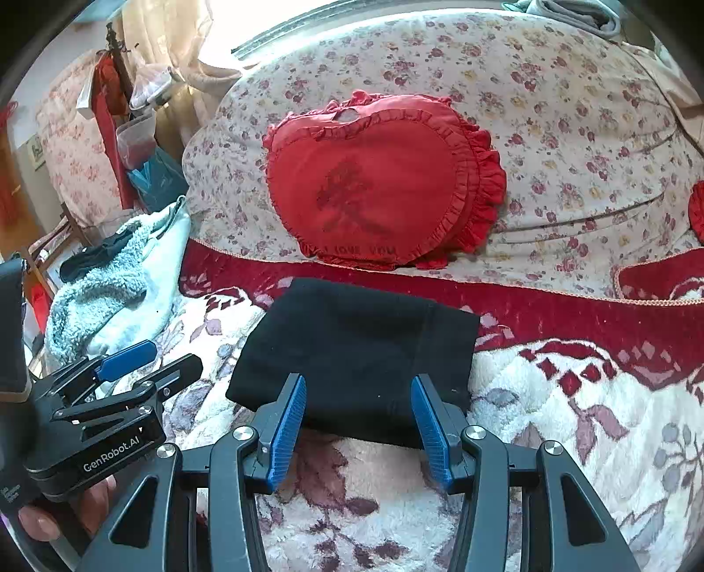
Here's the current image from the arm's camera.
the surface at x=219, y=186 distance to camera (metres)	0.673
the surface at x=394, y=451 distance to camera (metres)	0.207
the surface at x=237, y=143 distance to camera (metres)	0.618
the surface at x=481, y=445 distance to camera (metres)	0.069
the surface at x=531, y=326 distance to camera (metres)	0.262
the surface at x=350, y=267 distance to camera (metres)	0.476
